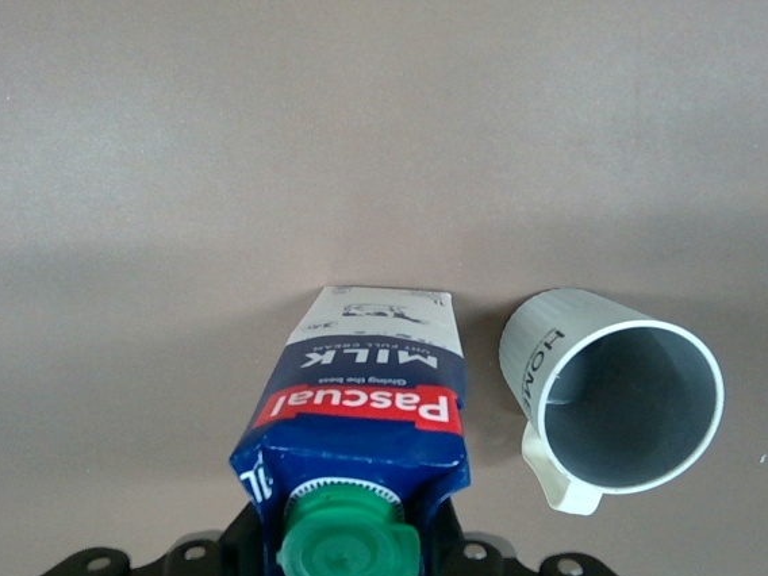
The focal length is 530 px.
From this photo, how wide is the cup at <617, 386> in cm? 7.9cm
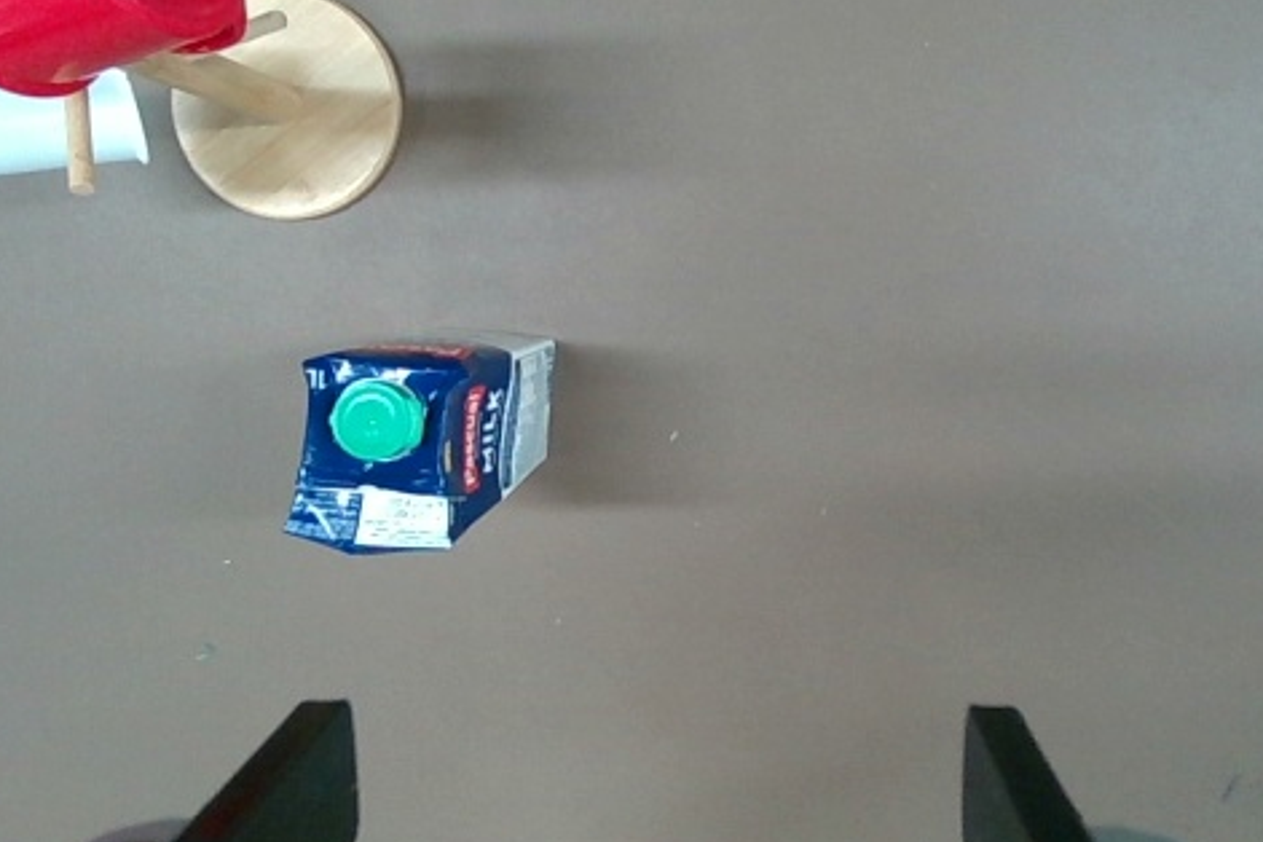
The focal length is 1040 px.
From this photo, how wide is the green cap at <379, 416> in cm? 3.6cm
